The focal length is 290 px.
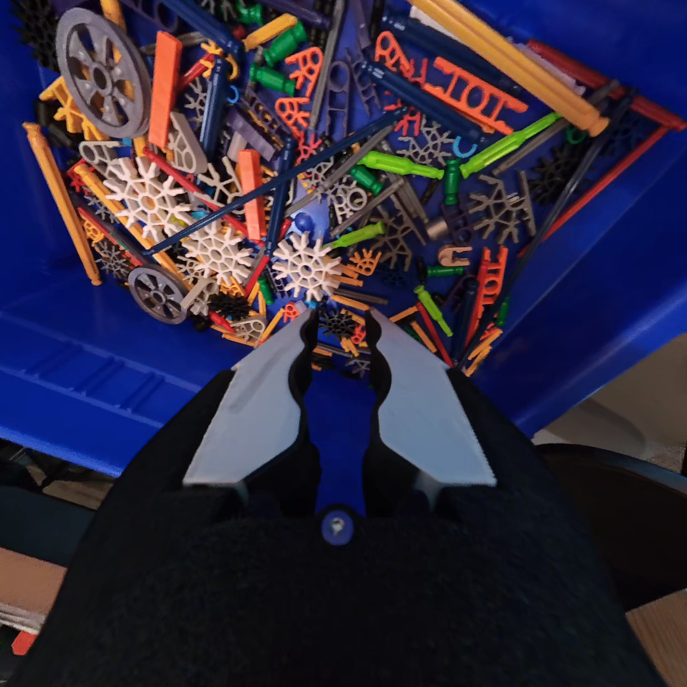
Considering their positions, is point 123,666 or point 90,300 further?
point 90,300

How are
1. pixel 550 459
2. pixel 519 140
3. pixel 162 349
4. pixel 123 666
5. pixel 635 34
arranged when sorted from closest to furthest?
pixel 123 666
pixel 635 34
pixel 519 140
pixel 550 459
pixel 162 349

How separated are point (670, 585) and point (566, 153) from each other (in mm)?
225

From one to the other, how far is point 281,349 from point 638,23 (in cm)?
13.5

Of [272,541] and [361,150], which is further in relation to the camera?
[361,150]

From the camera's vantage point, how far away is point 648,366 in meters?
0.17

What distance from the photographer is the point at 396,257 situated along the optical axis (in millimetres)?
146

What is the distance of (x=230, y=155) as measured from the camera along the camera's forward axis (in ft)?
0.42

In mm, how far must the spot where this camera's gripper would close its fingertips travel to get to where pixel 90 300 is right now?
161

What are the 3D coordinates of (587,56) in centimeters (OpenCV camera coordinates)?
(8.0, -9.4, 9.4)

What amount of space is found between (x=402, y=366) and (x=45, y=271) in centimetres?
21.2

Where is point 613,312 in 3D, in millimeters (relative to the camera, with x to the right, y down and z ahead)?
(107, -12, 114)

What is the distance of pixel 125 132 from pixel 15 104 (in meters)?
0.05

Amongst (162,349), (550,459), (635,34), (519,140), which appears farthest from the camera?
(162,349)

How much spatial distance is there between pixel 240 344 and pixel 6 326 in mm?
117

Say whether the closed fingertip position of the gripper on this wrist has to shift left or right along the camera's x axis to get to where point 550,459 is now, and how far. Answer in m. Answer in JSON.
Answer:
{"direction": "right", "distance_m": 0.095}

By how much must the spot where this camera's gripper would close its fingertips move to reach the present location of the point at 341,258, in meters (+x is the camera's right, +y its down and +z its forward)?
(-0.001, -0.031, 0.006)

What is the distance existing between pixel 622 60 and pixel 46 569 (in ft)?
1.60

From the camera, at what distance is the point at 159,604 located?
0.04 meters

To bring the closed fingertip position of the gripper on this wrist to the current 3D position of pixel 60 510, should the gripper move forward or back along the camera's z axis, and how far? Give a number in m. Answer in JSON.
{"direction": "forward", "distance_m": 0.164}

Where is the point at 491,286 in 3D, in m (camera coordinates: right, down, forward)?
(0.078, -0.030, 0.151)

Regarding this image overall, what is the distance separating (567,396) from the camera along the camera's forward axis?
0.416 feet

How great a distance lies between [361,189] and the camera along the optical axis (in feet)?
0.41

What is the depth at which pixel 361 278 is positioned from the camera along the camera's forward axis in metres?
0.16

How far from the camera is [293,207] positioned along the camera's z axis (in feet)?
0.47

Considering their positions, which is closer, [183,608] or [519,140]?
[183,608]

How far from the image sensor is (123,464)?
0.13 metres
